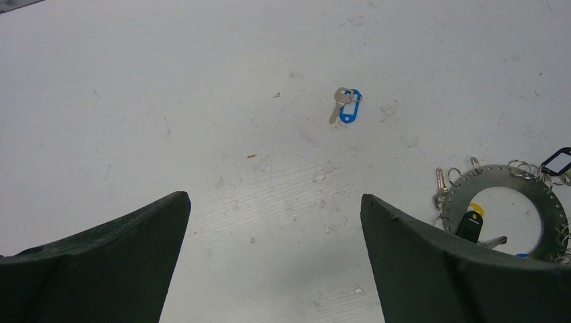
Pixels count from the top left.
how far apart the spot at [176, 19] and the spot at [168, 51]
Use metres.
Looks like 0.055 m.
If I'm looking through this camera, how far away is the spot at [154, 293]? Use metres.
That's 0.111 m.
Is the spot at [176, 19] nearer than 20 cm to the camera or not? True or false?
false
